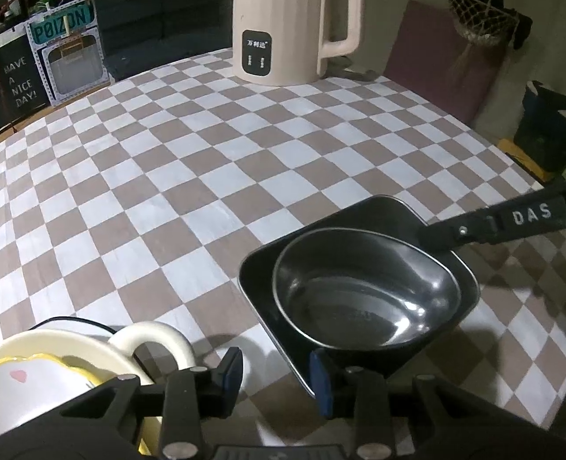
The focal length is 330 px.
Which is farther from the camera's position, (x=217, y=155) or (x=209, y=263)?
(x=217, y=155)

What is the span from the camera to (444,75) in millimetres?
1809

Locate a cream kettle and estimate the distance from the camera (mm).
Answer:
[278, 33], 390 mm

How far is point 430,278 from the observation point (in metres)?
0.20

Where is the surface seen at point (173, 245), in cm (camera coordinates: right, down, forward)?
(-8.8, 1.1, 25.7)

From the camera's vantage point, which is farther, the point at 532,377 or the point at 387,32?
the point at 387,32

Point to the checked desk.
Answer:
[173, 205]

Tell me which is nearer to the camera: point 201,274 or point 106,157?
point 201,274

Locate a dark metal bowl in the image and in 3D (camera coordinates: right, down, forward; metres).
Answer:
(366, 293), at (0.054, 0.040, 0.203)

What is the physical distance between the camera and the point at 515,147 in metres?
1.42

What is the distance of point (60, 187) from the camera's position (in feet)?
1.00

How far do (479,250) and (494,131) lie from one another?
2094 millimetres

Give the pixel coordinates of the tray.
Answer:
[392, 216]

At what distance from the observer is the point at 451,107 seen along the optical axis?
6.200ft

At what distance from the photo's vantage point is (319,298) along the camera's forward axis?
0.649 ft

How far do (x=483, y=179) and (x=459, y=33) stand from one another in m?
1.53

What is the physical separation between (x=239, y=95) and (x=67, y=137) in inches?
9.67

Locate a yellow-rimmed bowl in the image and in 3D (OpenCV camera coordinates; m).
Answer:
[14,381], at (-0.156, 0.079, 0.126)

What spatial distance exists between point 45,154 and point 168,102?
18.3 cm

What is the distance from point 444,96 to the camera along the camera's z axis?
6.174ft

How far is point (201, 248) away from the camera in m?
0.26

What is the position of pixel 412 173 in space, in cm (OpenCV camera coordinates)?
(13.8, -6.4, 33.3)

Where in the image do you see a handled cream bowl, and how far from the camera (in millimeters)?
[155,337], 137 millimeters
